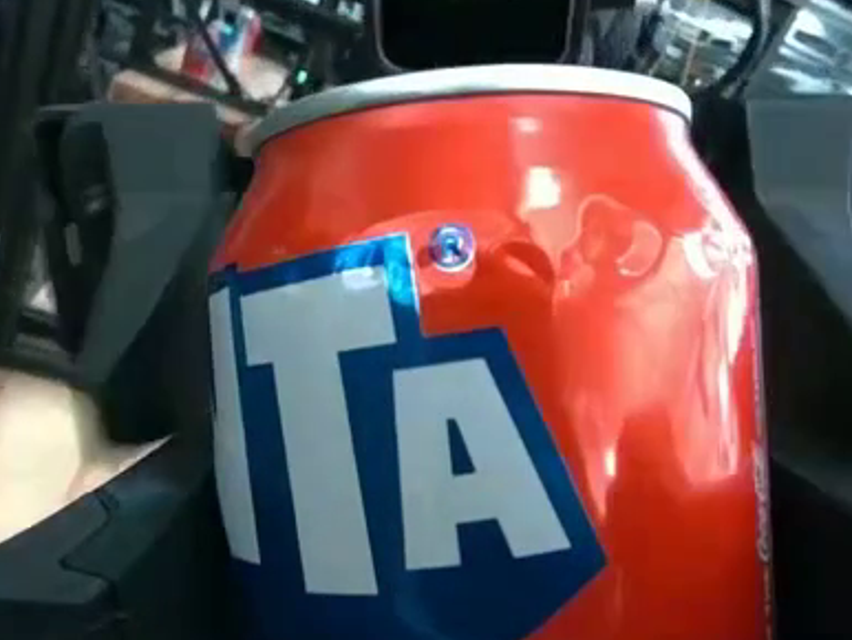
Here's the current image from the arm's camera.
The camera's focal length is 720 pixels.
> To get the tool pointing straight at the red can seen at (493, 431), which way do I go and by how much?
1 centimeter left / 2 centimeters up
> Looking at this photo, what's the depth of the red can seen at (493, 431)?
around 7 centimeters
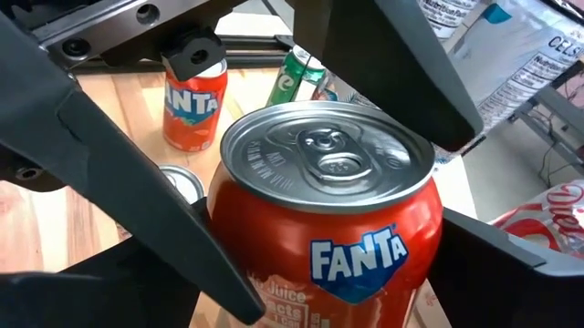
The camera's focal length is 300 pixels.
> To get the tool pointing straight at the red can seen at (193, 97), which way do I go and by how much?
11 centimeters left / 1 centimeter up
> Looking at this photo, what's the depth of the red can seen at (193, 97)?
around 31 centimeters
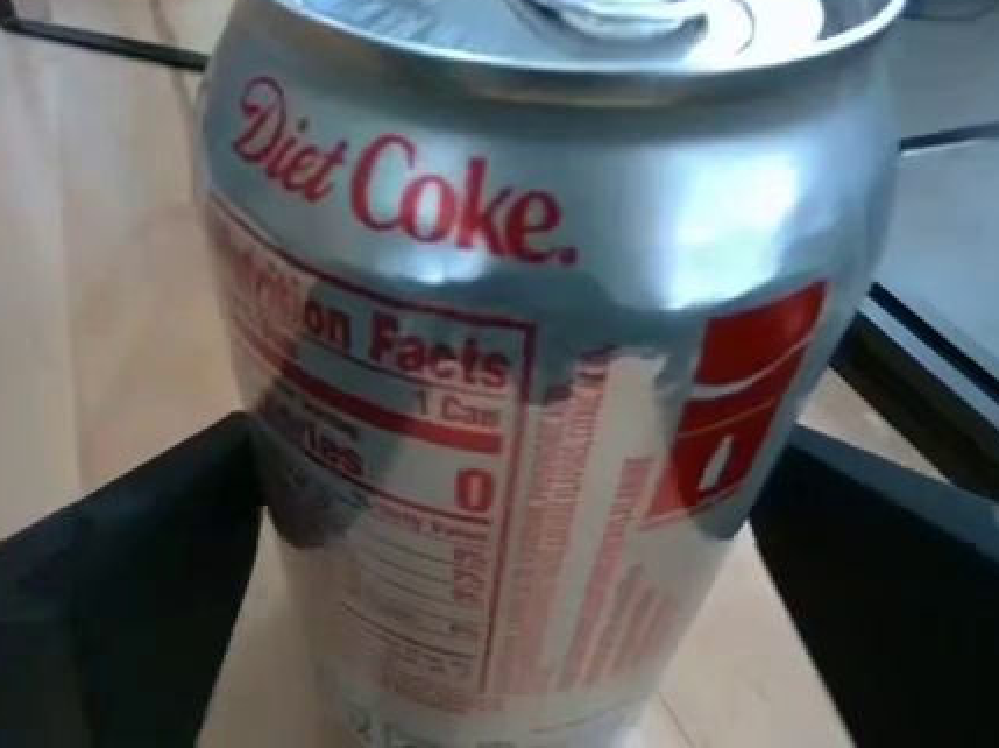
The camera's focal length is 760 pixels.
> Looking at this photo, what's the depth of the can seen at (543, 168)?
around 5 centimeters
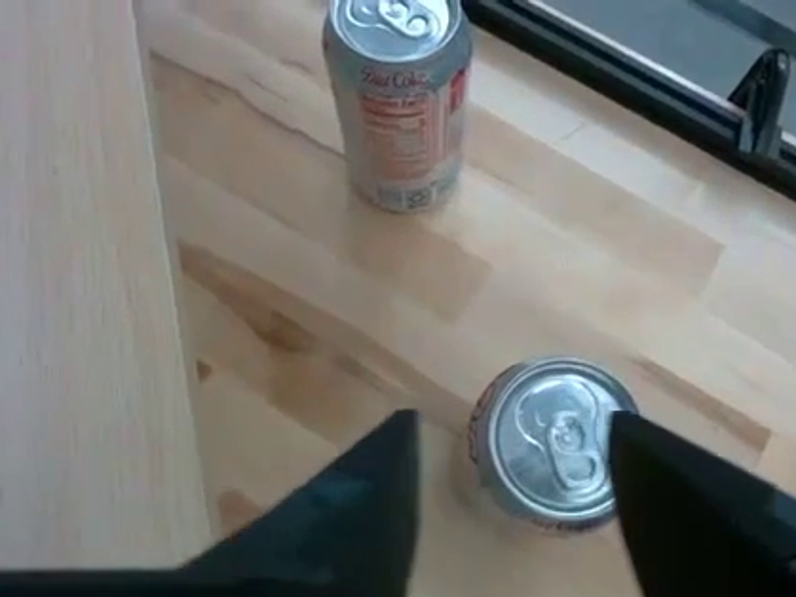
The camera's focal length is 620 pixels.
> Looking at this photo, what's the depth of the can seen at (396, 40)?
around 25 centimeters
